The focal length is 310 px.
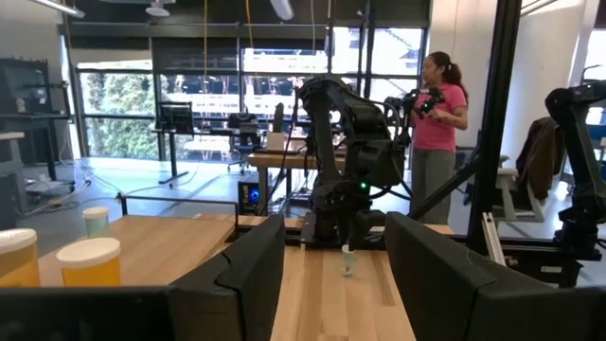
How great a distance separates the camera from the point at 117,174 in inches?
157.64

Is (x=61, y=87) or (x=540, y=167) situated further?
(x=61, y=87)

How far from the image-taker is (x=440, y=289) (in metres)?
0.070

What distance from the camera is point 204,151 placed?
13.304 ft

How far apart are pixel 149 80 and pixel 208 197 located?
1.949 metres

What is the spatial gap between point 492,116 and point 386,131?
0.283 metres

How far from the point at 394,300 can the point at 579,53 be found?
4464 millimetres

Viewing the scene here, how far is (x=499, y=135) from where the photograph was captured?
673 millimetres

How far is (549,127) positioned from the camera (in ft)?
7.080

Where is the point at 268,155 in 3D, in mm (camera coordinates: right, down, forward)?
(-249, -116, 2026)

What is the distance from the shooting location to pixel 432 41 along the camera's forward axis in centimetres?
372.1

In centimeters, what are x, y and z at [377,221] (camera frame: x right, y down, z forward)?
(12.3, 8.3, 53.0)

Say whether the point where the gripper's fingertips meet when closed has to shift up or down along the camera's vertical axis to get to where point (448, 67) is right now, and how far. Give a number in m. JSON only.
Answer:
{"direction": "up", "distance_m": 0.762}

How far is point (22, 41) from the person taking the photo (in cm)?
337.0

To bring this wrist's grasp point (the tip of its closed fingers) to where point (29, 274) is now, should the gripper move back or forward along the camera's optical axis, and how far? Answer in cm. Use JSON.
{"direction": "forward", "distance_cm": 17.8}

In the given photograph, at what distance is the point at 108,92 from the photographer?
407.8 cm

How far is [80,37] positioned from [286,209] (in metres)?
3.681

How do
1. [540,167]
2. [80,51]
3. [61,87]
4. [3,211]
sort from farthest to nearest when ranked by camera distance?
1. [80,51]
2. [61,87]
3. [3,211]
4. [540,167]

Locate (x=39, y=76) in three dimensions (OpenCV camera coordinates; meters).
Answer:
(-3.049, -1.109, 3.464)

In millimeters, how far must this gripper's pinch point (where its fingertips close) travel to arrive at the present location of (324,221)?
651

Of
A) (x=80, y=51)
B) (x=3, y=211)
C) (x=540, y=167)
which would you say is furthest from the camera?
(x=80, y=51)

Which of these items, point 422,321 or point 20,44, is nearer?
point 422,321

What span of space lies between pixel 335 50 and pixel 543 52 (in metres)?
2.407

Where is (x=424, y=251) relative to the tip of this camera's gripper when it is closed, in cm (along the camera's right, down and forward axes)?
(2.0, 0.1, -3.3)

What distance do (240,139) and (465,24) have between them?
10.044ft

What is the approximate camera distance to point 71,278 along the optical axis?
25.0cm
